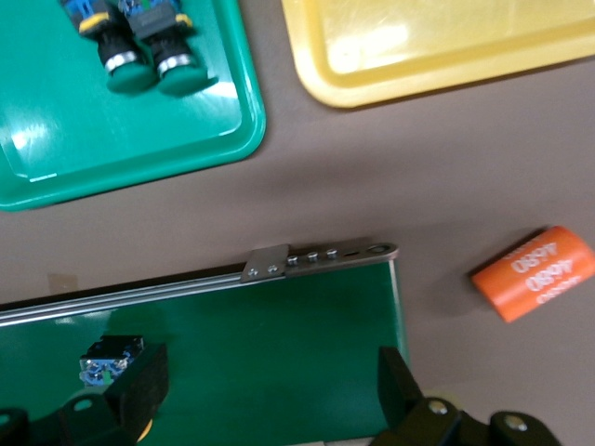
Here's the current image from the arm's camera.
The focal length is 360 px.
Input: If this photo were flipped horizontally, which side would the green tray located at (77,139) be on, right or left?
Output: Right
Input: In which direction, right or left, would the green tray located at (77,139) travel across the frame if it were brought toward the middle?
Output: Right
